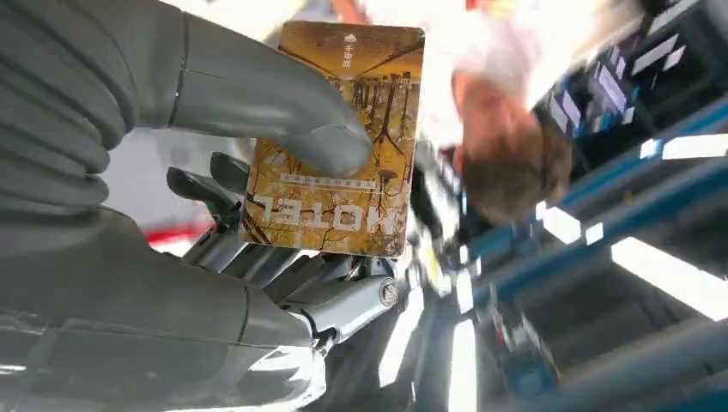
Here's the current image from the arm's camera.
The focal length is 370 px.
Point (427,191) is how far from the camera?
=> 2.05 m
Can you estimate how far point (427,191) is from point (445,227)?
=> 0.22 m
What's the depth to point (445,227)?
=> 2.01 m
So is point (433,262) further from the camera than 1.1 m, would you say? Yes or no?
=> yes
